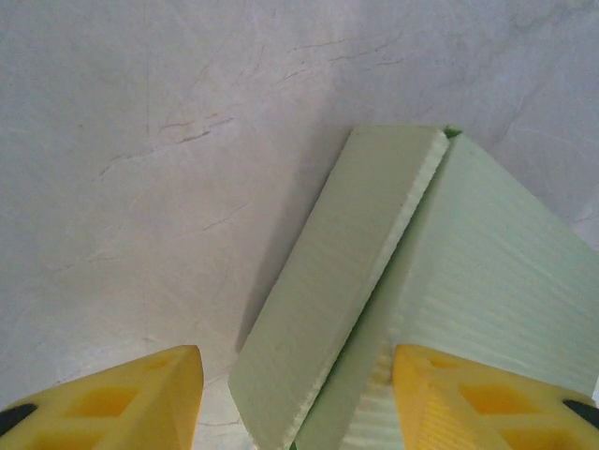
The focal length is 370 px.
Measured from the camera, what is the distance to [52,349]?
105 mm

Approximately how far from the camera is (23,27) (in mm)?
84

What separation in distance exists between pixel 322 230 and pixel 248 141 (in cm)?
3.6

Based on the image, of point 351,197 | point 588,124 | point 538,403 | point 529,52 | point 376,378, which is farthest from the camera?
point 588,124

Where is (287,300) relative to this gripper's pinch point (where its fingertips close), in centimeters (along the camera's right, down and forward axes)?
(-0.3, -1.1, 2.5)

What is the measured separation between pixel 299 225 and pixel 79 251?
68 mm

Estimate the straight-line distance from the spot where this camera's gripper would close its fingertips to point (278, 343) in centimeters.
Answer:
2.2

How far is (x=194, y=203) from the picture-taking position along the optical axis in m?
0.112

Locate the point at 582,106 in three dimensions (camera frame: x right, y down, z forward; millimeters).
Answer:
(143, -59, 181)

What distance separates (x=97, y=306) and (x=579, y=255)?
17.8cm

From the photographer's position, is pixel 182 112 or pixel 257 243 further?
pixel 257 243

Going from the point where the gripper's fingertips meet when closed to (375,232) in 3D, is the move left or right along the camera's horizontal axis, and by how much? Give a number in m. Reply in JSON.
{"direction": "right", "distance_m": 0.021}

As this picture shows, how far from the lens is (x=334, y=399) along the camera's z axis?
95mm

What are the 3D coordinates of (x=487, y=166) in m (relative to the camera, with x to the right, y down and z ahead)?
(0.055, -0.017, 0.103)

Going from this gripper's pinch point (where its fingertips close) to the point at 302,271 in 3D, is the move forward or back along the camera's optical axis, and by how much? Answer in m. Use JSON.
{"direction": "forward", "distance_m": 0.025}

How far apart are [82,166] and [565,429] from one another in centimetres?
11.6

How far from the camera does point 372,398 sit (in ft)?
0.303

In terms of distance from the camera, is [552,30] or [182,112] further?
[552,30]

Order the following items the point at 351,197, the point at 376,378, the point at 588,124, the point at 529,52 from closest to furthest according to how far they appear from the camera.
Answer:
the point at 376,378
the point at 351,197
the point at 529,52
the point at 588,124

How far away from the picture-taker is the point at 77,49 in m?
0.089

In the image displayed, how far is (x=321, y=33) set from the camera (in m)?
0.114

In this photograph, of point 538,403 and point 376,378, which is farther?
point 376,378

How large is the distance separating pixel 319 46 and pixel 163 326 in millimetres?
102

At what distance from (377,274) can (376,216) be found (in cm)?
1.6

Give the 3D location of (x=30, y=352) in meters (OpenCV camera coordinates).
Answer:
(-0.075, 0.036, 0.103)

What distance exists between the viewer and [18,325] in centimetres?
10.0

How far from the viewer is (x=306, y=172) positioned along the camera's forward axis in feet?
0.410
